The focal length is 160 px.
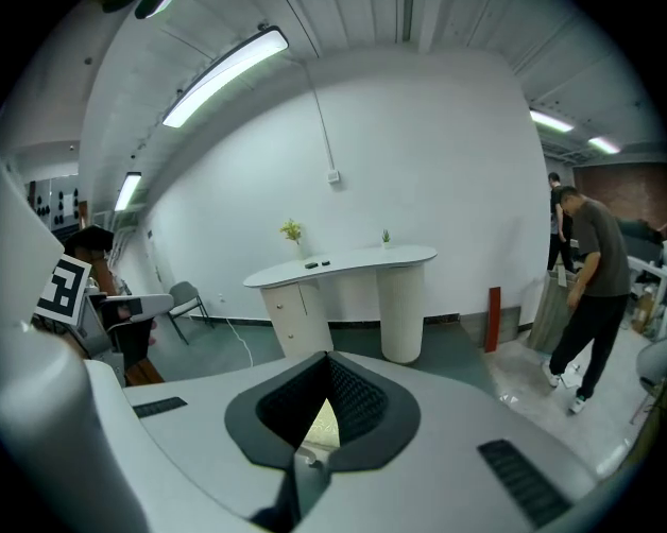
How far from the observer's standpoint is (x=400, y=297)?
828mm

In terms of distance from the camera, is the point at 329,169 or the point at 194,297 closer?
the point at 329,169

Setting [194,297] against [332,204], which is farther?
[194,297]

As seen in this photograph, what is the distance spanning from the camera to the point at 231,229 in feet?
4.87

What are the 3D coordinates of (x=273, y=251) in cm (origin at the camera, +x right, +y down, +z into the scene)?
(-55.2, -14.4, 142.6)

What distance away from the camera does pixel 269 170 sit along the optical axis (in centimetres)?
121.5

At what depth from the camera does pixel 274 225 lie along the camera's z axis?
1.35 m

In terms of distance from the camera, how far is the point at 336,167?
3.581 feet

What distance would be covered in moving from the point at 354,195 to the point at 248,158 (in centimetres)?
105.7

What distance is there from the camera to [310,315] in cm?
97.6

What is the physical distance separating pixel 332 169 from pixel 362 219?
17.19 inches

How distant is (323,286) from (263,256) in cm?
64.3

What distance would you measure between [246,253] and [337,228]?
0.96 m

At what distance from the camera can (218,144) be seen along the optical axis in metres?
1.25

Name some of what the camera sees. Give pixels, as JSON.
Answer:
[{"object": "red board", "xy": [493, 316]}]

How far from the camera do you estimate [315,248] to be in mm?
1314

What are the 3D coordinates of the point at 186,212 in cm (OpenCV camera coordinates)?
(-192.1, -71.8, 161.5)
